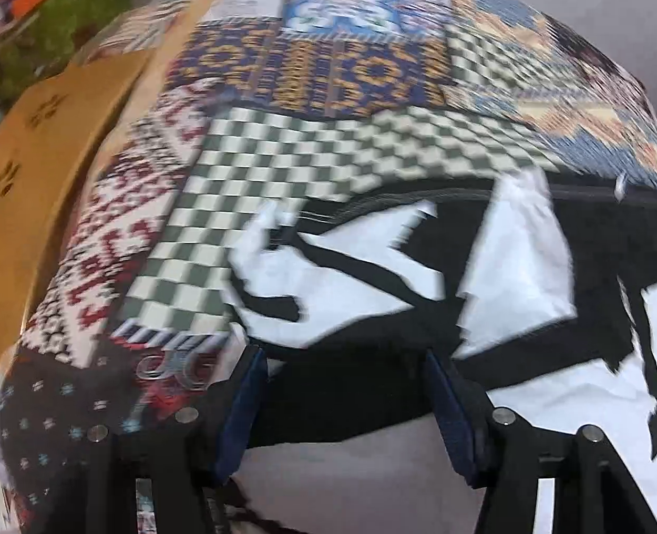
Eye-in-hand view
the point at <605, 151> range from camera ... 19.1cm
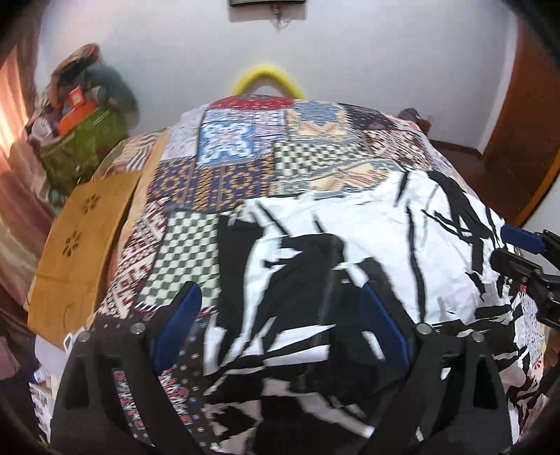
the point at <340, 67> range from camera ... 102.6cm
